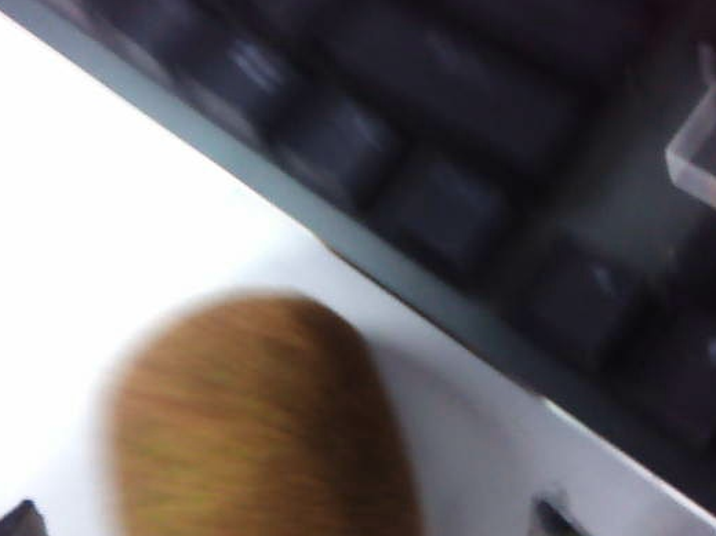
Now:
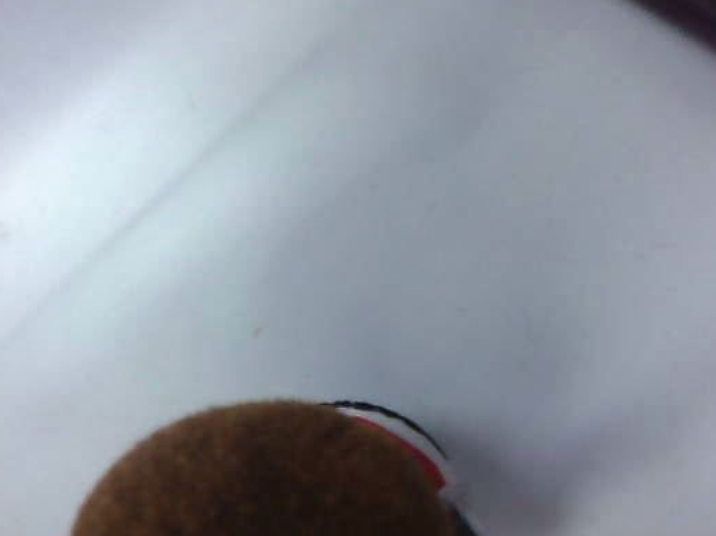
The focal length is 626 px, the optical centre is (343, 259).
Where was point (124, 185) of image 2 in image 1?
out of view
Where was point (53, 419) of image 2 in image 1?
out of view
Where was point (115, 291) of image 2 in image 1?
out of view
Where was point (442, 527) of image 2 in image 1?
on the gripper
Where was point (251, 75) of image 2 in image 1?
out of view
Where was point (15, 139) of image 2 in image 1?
out of view
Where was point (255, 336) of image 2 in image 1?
out of view
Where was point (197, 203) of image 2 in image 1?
out of view
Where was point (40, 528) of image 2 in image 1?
out of view
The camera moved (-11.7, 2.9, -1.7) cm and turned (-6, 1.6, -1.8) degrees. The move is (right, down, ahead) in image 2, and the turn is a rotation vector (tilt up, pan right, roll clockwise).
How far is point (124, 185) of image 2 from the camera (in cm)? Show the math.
Match in image 1: out of view, so can't triangulate
Depth by eye: about 19.2 cm
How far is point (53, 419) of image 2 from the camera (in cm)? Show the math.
Match in image 1: out of view, so can't triangulate
Depth by eye: about 18.8 cm
